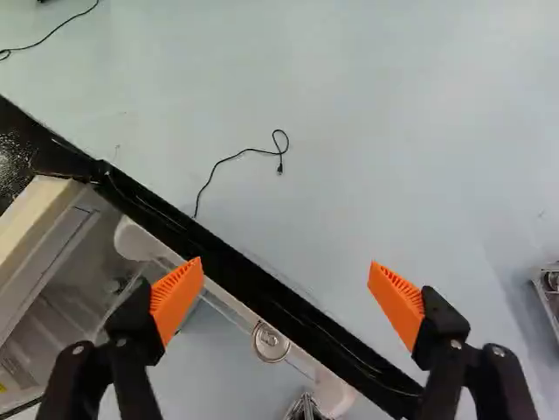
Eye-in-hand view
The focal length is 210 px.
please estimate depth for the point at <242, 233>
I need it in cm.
107.4 cm

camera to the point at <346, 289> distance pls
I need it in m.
0.980 m

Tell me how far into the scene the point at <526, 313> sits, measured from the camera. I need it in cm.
94.3 cm

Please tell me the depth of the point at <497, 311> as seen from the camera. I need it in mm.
947 mm

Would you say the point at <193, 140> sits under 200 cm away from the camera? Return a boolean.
true

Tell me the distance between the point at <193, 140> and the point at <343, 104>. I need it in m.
0.934 m

